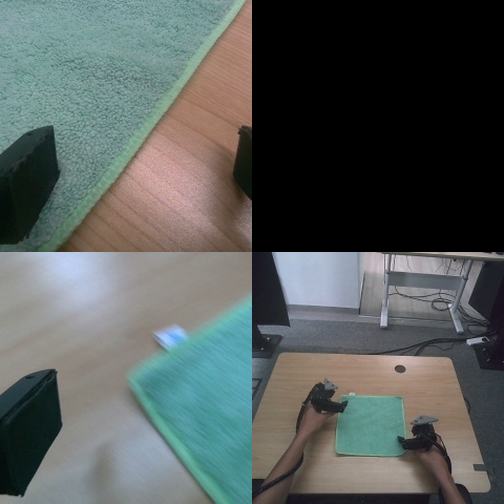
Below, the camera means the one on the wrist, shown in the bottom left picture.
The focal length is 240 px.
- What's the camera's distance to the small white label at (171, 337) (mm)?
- roughly 176 mm
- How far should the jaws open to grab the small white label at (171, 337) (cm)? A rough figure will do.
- roughly 2 cm
